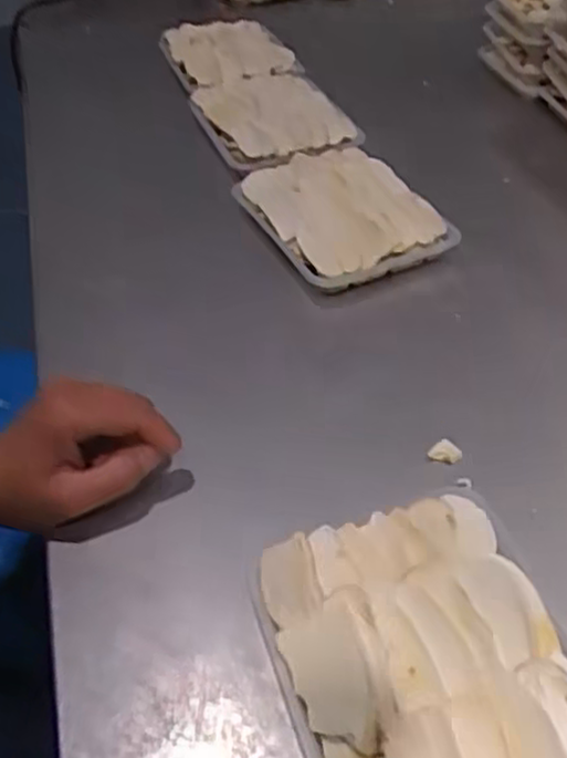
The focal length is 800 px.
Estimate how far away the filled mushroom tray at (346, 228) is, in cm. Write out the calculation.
Endpoints: (232, 190), (460, 238)
Actual size ≈ 19.7 cm
Apparent size = sqrt((460 - 232)^2 + (238 - 190)^2) = 233 px
Depth = focal length * actual size / apparent size = 800 * 19.7 / 233 = 67.6 cm
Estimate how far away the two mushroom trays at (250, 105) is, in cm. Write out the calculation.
Endpoints: (163, 33), (363, 142)
Actual size ≈ 24.6 cm
Apparent size = sqrt((363 - 163)^2 + (142 - 33)^2) = 228 px
Depth = focal length * actual size / apparent size = 800 * 24.6 / 228 = 86.3 cm
